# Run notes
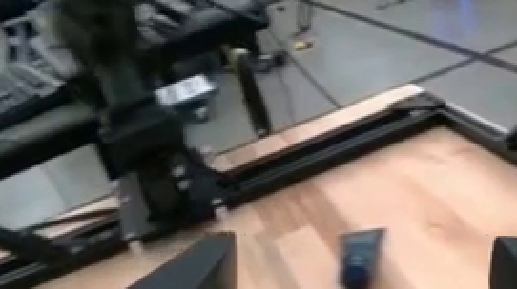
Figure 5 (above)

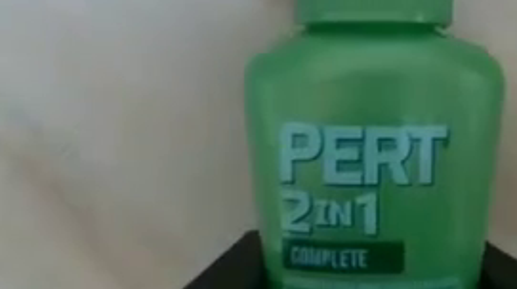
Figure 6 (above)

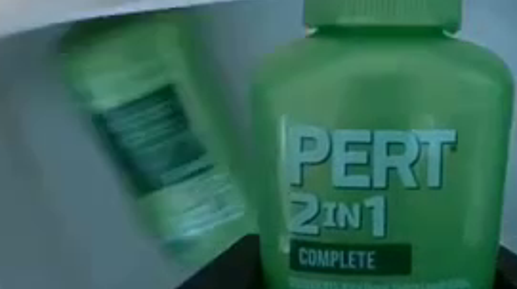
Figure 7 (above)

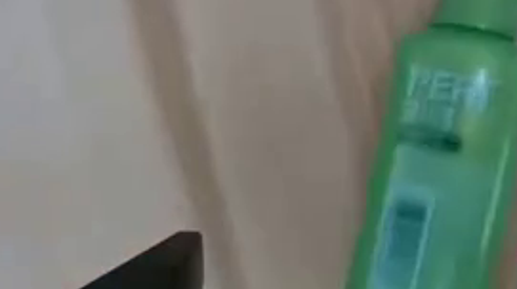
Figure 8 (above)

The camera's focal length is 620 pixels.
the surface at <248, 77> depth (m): 0.2
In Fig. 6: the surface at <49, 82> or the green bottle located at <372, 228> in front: green bottle located at <372, 228>
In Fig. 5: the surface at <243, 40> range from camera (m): 1.3
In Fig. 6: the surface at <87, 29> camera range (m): 0.1
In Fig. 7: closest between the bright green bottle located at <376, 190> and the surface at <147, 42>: bright green bottle located at <376, 190>
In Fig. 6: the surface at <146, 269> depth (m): 0.1
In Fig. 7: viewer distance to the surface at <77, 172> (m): 0.2
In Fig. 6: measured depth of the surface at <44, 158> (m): 0.1
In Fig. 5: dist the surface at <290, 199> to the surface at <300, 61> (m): 3.8
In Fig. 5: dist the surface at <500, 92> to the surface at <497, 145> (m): 2.5
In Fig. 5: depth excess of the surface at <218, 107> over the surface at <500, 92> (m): 0.9
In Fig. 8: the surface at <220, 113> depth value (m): 0.2
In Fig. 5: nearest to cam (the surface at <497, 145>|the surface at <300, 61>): surface at <497, 145>
